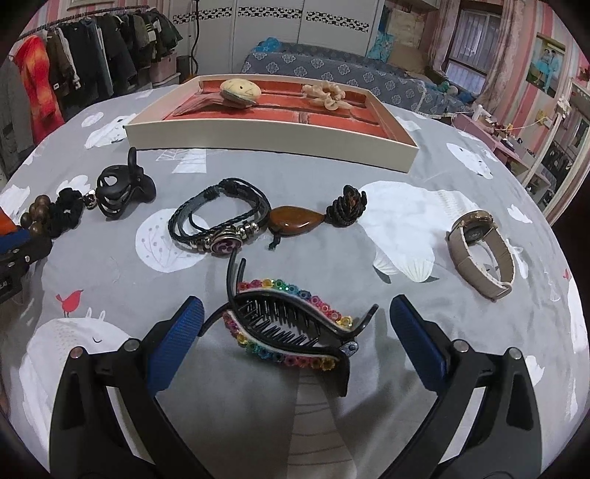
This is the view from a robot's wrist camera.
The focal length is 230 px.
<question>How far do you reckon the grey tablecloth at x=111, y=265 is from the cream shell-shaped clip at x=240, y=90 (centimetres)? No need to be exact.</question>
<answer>27</answer>
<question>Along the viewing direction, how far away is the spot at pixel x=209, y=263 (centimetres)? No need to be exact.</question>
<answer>14</answer>
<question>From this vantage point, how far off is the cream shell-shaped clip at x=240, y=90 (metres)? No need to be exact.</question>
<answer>0.27</answer>
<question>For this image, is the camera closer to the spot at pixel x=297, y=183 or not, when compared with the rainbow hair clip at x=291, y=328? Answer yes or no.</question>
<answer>no</answer>
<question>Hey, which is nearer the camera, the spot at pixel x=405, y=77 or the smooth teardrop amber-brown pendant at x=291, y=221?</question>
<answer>smooth teardrop amber-brown pendant at x=291, y=221</answer>
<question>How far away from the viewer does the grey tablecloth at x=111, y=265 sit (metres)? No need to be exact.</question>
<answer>0.12</answer>
